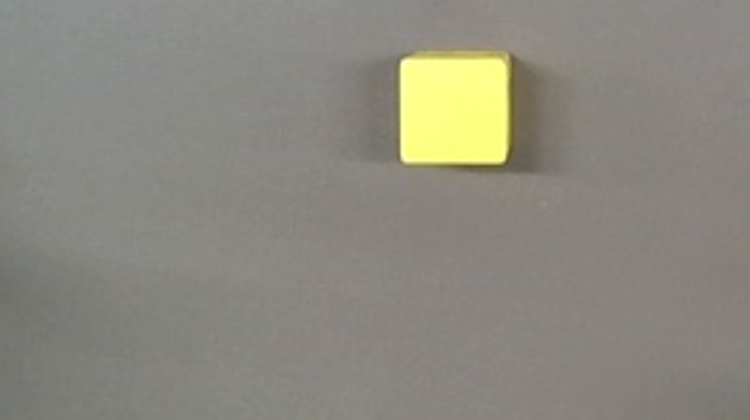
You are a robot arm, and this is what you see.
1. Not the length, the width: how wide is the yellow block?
5.1 centimetres
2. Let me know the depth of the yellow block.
51.1 centimetres
